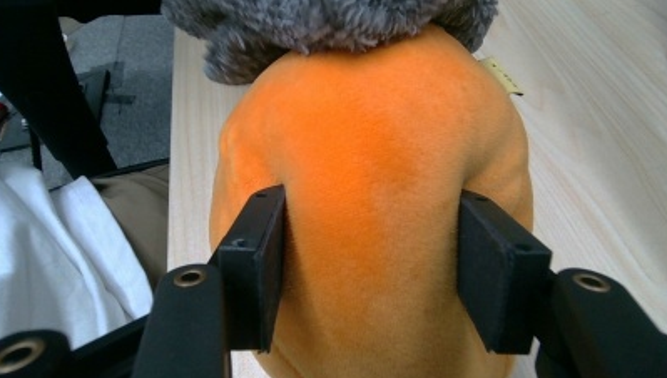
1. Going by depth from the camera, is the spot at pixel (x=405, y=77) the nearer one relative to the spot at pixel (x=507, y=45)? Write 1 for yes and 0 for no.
1
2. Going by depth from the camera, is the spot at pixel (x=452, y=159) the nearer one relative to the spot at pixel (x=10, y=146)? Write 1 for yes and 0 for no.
1
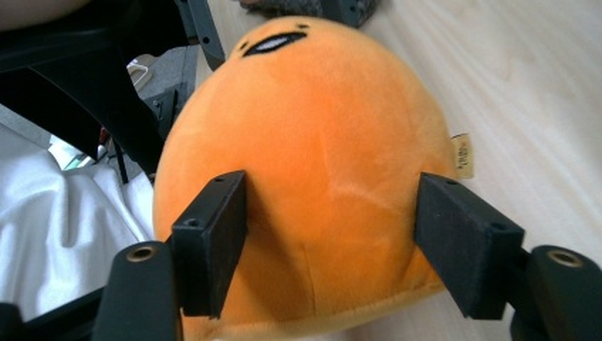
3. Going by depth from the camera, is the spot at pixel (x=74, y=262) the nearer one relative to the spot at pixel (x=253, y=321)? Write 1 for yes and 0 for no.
0
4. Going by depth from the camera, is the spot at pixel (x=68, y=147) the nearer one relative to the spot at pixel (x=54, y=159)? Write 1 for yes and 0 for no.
0
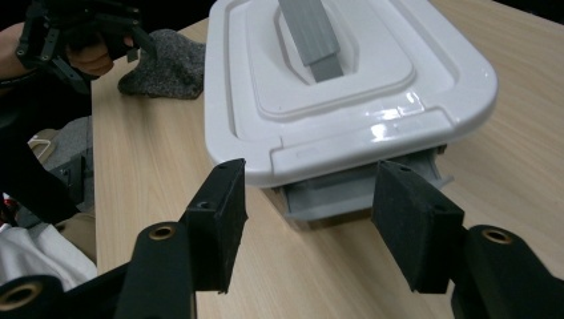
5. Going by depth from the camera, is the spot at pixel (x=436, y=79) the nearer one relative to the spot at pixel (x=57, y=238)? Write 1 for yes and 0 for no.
1
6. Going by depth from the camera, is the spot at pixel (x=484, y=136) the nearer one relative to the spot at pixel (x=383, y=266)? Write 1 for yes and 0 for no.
0
